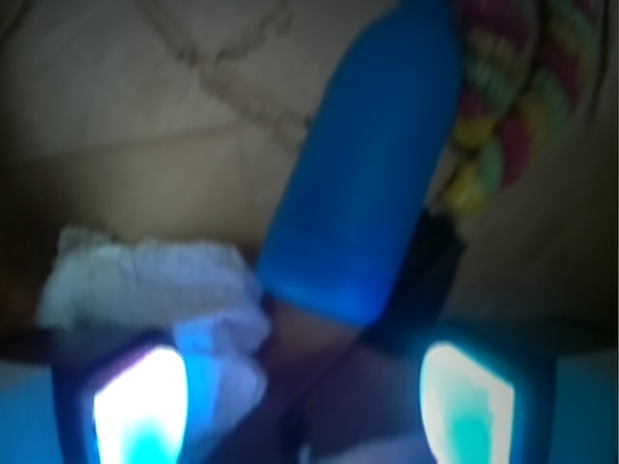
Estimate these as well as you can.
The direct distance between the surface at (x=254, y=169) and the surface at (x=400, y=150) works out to 4.7 cm.
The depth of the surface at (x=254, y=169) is 10.3 cm.
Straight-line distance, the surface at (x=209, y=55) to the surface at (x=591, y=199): 14.4 cm.
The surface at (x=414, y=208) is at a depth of 8.2 cm.
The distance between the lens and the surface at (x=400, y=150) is 7.6 cm.
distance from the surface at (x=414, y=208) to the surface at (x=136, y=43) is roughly 9.3 cm
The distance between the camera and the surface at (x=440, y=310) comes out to 11.7 cm.
